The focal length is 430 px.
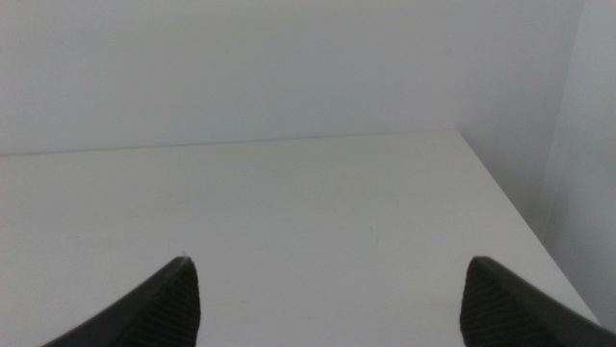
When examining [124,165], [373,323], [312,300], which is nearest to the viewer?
[373,323]

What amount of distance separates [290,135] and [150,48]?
0.727 ft

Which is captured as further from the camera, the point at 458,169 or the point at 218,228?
the point at 458,169

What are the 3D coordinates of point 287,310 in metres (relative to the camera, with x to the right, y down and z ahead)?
(-0.016, 0.111, 0.351)

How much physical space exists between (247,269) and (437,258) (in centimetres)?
17.4

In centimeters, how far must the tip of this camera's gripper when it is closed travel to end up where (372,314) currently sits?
24.1

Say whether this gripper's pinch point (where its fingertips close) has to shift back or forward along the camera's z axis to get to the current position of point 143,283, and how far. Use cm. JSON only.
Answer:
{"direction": "back", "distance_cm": 1.9}

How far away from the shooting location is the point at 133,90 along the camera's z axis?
0.61m

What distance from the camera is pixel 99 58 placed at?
0.59 m

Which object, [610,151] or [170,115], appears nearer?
[610,151]

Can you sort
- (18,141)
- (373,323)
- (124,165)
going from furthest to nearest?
(18,141) > (124,165) > (373,323)

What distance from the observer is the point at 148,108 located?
623 mm

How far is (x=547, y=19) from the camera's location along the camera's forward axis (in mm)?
565

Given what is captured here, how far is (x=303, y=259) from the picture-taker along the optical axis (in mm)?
406

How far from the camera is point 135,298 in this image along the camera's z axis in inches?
3.60

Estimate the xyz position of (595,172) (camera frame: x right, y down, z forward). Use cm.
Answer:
(35.6, -0.1, 54.1)

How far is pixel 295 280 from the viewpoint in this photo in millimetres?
383

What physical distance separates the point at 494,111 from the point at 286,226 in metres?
0.37

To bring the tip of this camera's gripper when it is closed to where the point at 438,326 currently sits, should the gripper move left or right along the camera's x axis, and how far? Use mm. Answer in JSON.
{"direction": "right", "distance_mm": 94}

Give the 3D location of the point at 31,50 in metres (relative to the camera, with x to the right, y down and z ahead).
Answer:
(-0.367, -0.162, 0.579)

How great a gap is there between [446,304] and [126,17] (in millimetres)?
502

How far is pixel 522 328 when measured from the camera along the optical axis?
0.09 metres

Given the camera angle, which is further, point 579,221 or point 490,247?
point 579,221

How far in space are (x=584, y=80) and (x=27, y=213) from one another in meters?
0.70

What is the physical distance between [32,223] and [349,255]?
353mm

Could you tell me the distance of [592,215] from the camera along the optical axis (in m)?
0.55

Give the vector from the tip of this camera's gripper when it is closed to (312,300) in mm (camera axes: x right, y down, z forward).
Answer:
(-3, 73, 242)
